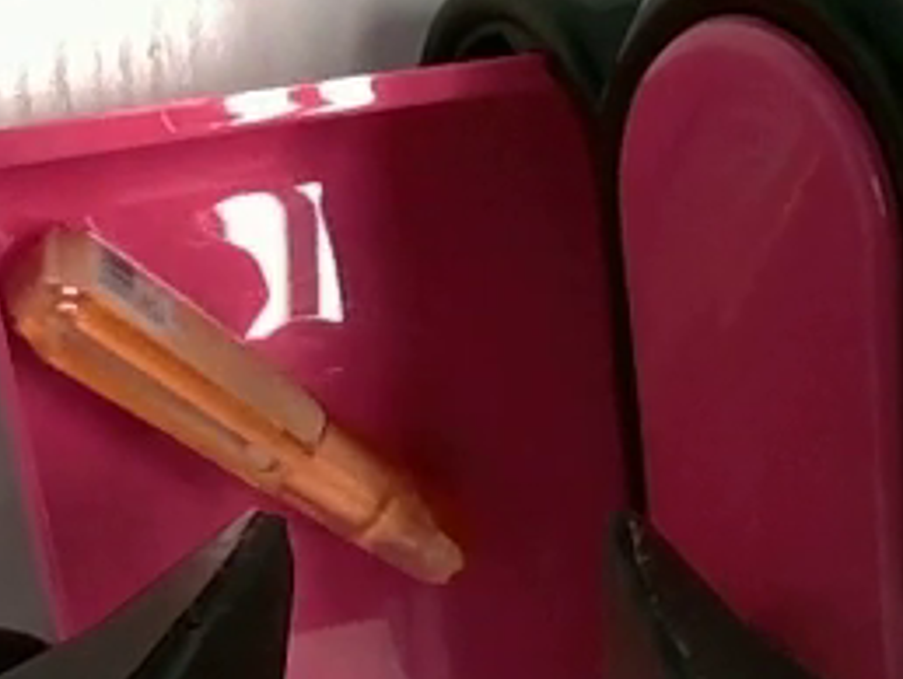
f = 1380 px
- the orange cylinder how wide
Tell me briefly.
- 17 millimeters, roughly.
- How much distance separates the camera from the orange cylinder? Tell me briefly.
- The orange cylinder sits about 198 millimeters away.
